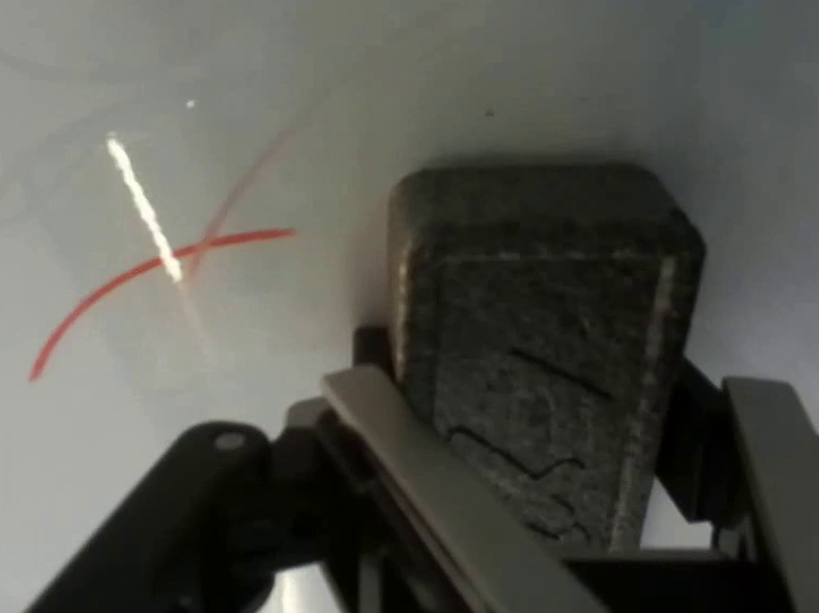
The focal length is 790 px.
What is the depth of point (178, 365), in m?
0.17
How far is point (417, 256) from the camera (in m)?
0.13
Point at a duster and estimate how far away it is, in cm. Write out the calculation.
Position in the image: (548, 337)
Edges: (391, 353), (682, 358)
Apparent size = √((682 − 391)² + (358 − 353)²) = 291 px
Real size ≈ 4.8 cm
Depth = focal length × real size ÷ apparent size = 790 × 4.8 ÷ 291 = 13.0 cm
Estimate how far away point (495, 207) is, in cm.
13.3
